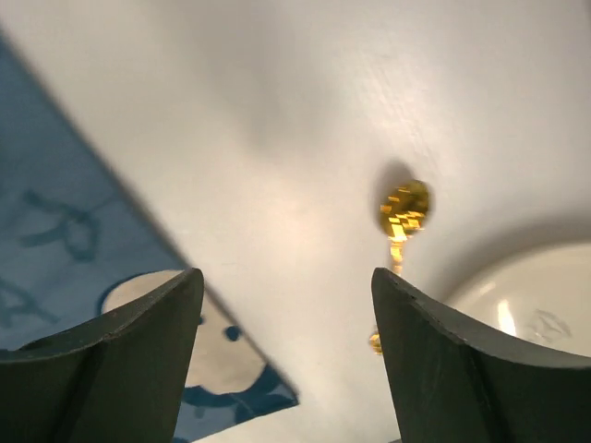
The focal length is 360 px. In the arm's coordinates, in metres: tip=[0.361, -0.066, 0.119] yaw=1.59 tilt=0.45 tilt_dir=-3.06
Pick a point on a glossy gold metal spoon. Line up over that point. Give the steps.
Glossy gold metal spoon: pixel (403, 212)
Where the gripper would land: (293, 192)
Offset right in the image ≈ 0.072 m
Offset up in the image ≈ -0.009 m
Image right, in the arm's axes = (cos(yaw), sin(yaw)) = (cos(1.59), sin(1.59)) = (-0.019, 1.000)
Image up, in the arm's axes = (-sin(yaw), cos(yaw)) = (-1.000, -0.019)
Move = offset right × image right + offset up × image up = 0.072 × (-0.019, 1.000) + (-0.009) × (-1.000, -0.019) = (0.008, 0.072) m
Goal = tip + move = (0.361, -0.066) + (0.008, 0.072) = (0.369, 0.006) m
Length of the move = √(0.008² + 0.072²) = 0.072 m
Lined up before moving (within 0.02 m)? 0.072 ≥ 0.02, so no
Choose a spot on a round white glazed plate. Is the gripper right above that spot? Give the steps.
Round white glazed plate: pixel (532, 295)
Where the gripper would land: (293, 192)
Offset right in the image ≈ 0.186 m
Offset up in the image ≈ -0.083 m
Image right, in the arm's axes = (cos(yaw), sin(yaw)) = (cos(1.59), sin(1.59)) = (-0.019, 1.000)
Image up, in the arm's axes = (-sin(yaw), cos(yaw)) = (-1.000, -0.019)
Move = offset right × image right + offset up × image up = 0.186 × (-0.019, 1.000) + (-0.083) × (-1.000, -0.019) = (0.079, 0.188) m
Goal = tip + move = (0.361, -0.066) + (0.079, 0.188) = (0.440, 0.122) m
Length of the move = √(0.079² + 0.188²) = 0.204 m
Lined up (within 0.02 m)? 0.204 ≥ 0.02, so no
